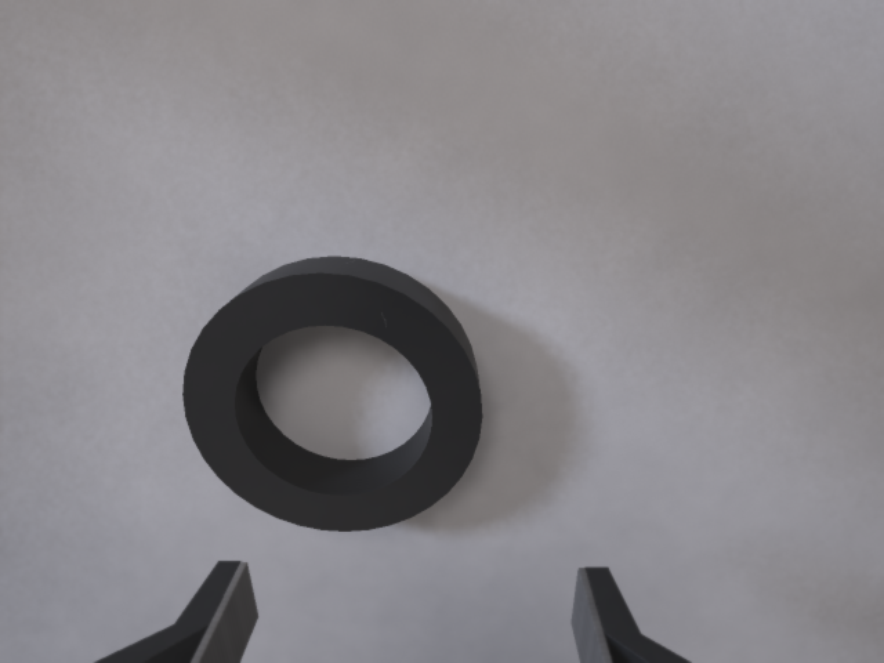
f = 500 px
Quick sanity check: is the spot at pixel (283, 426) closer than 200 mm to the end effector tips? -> yes
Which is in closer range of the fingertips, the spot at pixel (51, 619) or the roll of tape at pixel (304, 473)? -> the roll of tape
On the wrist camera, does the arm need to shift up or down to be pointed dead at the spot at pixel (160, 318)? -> up
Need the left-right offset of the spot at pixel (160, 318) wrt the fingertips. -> 111 mm left
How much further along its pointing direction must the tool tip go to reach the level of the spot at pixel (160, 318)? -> around 104 mm
